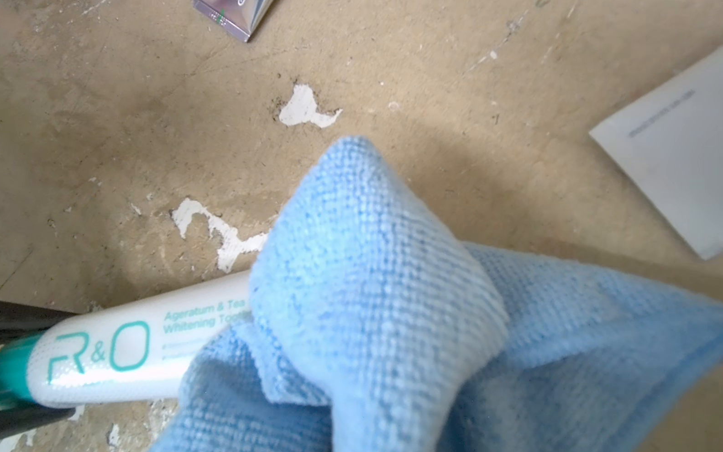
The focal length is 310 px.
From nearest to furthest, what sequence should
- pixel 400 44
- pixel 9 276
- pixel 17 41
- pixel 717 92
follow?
1. pixel 717 92
2. pixel 400 44
3. pixel 9 276
4. pixel 17 41

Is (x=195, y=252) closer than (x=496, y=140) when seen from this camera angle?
No

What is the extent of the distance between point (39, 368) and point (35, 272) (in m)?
0.09

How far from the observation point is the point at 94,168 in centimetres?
17.7

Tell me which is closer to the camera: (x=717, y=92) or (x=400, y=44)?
(x=717, y=92)

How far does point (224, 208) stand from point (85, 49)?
0.558 ft

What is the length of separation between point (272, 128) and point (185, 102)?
0.06 meters

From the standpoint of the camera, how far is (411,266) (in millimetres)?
64

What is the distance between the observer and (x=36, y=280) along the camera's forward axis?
0.549 feet

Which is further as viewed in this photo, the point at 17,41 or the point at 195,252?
the point at 17,41

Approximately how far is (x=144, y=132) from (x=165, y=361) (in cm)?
12.5

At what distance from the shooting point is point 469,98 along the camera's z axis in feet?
0.41

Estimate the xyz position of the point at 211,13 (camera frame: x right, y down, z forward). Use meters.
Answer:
(-0.084, -0.111, 0.175)

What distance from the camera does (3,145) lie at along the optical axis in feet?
0.68

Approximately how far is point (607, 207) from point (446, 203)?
0.173 feet

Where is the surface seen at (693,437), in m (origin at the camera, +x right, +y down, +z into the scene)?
(0.092, 0.055, 0.083)

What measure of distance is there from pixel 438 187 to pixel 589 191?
0.05m

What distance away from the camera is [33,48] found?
0.23 metres

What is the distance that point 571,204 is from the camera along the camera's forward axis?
0.10m

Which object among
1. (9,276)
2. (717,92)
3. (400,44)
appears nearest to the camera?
(717,92)

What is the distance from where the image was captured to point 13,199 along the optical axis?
0.626 ft

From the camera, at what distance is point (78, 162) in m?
0.18

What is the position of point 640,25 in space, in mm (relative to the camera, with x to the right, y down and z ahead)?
(105, -70, 114)
